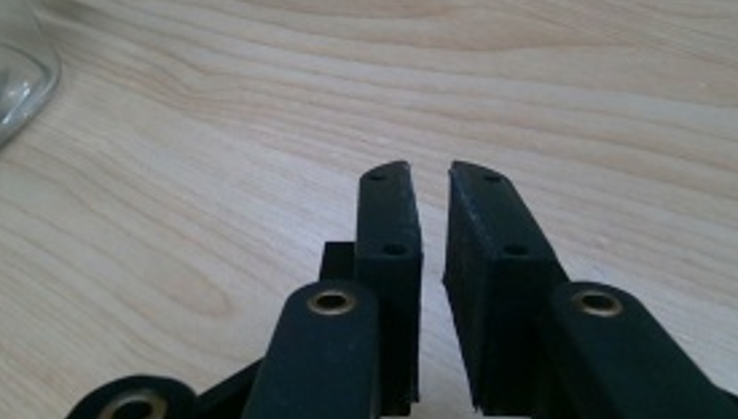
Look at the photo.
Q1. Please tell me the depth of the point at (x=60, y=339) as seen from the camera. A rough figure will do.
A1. The camera is 14 cm from the point at (x=60, y=339).

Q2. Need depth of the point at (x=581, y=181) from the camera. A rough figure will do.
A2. Looks like 16 cm.

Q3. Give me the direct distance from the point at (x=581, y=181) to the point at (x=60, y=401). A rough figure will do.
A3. Around 14 cm, point to point.

